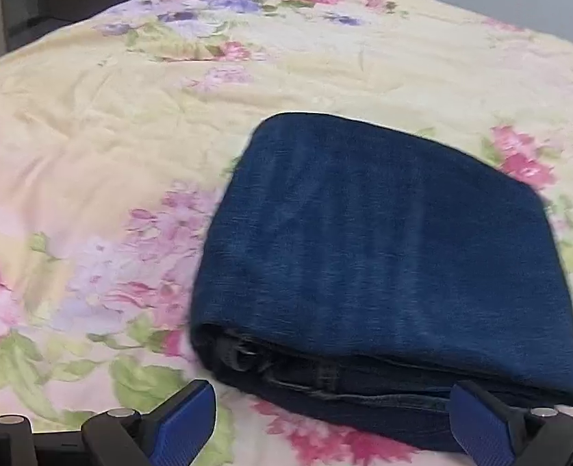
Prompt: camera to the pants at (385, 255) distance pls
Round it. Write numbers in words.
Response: Thirty-two centimetres

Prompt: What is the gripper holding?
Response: The gripper doesn't appear to be holding anything.

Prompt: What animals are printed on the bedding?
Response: None; it has a flower print.

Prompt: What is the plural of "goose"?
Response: Geese

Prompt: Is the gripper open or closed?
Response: The gripper is open, with its fingers wide apart.

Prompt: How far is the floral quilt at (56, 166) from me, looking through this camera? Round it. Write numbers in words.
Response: Forty-five centimetres

